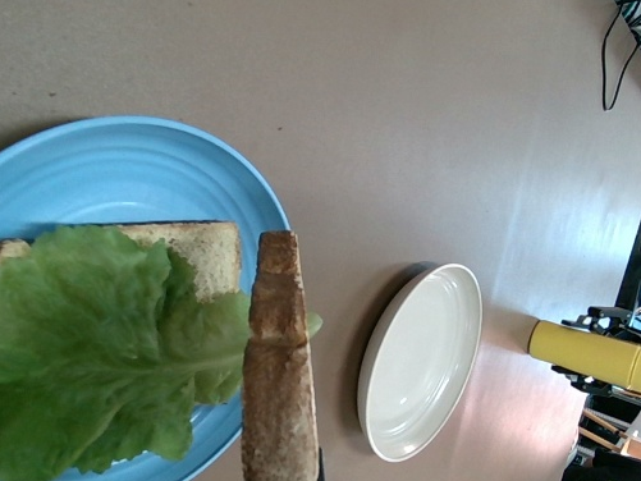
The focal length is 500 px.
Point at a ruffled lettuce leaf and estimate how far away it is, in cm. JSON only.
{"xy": [101, 348], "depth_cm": 21.8}
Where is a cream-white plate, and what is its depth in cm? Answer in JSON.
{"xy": [420, 362], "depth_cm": 51.3}
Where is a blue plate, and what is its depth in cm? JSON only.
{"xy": [101, 145], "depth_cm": 21.6}
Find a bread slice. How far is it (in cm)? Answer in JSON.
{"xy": [209, 248], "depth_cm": 26.8}
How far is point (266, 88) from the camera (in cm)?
29.0
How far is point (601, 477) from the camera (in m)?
2.13
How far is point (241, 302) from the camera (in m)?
0.27
